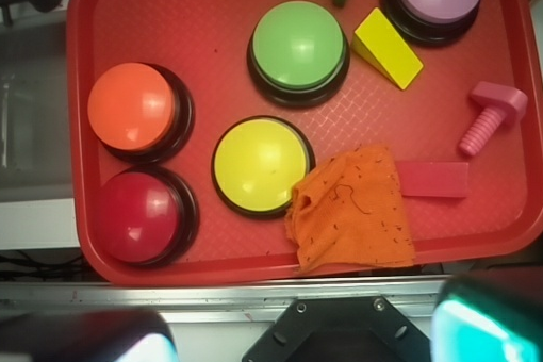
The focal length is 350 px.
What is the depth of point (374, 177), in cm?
29.1
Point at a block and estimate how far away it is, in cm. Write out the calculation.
Position in the image: (433, 179)
Edges: (399, 178), (467, 180)
Size in the image = sqrt((467 - 399)^2 + (180 - 178)^2) = 68 px
Real size: about 5.4 cm
Depth = focal length * real size / size in the image = 350 * 5.4 / 68 = 27.8 cm
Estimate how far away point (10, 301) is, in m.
0.295
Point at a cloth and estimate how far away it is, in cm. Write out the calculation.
Position in the image: (350, 210)
Edges: (334, 157), (355, 265)
Size in the image = sqrt((355 - 334)^2 + (265 - 157)^2) = 110 px
Real size: about 8.7 cm
Depth = focal length * real size / size in the image = 350 * 8.7 / 110 = 27.7 cm
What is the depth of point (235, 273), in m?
0.287
